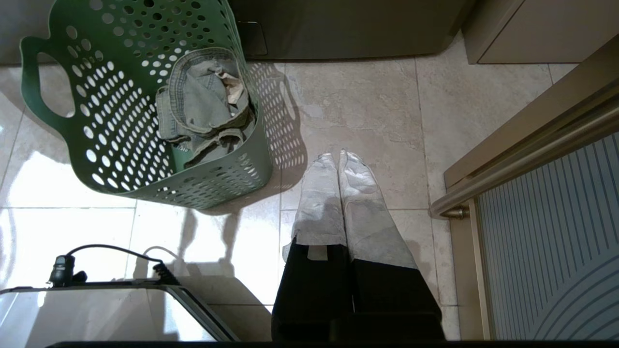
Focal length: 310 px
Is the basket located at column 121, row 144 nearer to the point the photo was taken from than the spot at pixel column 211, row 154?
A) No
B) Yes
B

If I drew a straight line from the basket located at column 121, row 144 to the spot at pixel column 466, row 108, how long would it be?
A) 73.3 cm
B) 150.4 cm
A

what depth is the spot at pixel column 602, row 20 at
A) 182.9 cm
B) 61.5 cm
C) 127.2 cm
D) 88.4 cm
B

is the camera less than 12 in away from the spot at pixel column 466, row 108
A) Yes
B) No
B

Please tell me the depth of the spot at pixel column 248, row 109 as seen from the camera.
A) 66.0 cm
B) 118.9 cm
A

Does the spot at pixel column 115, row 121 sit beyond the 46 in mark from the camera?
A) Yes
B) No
B

